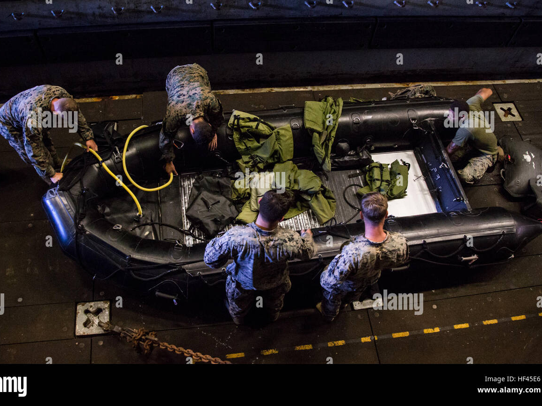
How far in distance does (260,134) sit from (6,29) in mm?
2563

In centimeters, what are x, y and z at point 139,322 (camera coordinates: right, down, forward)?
(-104, 95, 318)

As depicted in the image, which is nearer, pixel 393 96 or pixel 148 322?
pixel 148 322

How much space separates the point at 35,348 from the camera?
119 inches

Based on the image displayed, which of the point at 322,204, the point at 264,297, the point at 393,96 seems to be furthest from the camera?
the point at 393,96

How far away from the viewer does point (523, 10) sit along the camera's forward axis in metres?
4.34

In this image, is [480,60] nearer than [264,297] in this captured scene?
No

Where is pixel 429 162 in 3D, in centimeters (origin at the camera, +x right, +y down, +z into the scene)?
(148, -38, 383)

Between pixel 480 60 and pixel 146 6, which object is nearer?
pixel 146 6

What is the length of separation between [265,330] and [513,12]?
4.16 m

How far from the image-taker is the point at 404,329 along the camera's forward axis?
330 centimetres

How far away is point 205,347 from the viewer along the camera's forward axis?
3118mm

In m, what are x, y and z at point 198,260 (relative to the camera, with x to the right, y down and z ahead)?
(-0.53, 0.41, 2.90)

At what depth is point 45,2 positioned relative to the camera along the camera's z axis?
3603mm

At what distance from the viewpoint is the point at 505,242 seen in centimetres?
323

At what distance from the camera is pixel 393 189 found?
3.65m

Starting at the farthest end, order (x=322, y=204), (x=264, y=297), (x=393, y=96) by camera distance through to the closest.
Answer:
(x=393, y=96) → (x=322, y=204) → (x=264, y=297)

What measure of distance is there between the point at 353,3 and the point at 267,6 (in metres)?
0.86

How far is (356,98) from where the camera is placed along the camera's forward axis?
4.56m

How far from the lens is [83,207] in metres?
3.02

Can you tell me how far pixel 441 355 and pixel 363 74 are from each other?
309 cm

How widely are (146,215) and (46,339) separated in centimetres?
121

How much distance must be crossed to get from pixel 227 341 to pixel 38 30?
330 cm
